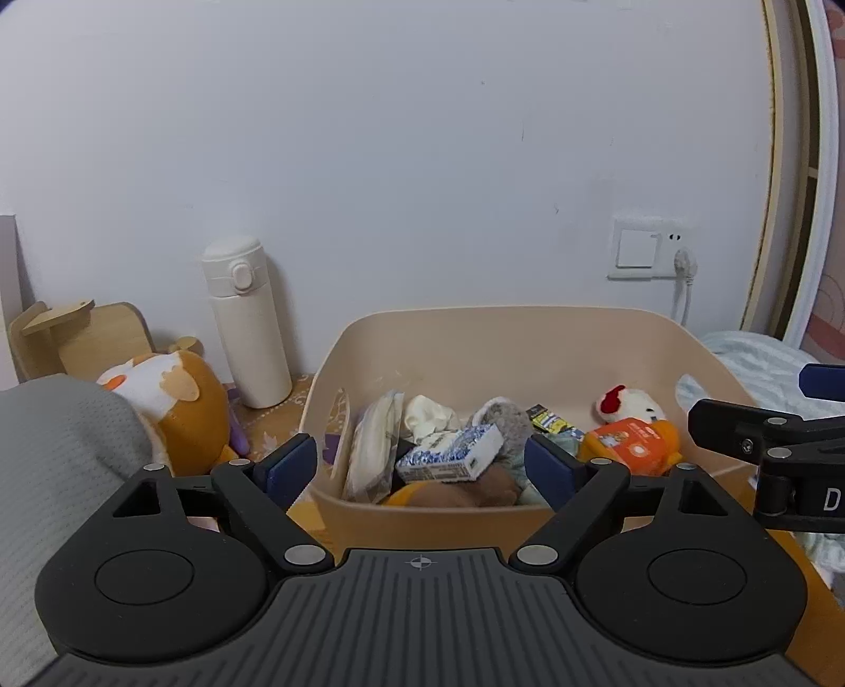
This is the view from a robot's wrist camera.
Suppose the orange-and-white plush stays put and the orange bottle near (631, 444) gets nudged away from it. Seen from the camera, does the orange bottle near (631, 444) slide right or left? right
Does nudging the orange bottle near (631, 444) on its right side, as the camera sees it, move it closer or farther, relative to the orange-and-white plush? closer
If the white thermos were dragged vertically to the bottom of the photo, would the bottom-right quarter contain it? no
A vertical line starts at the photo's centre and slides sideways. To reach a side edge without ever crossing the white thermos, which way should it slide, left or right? right
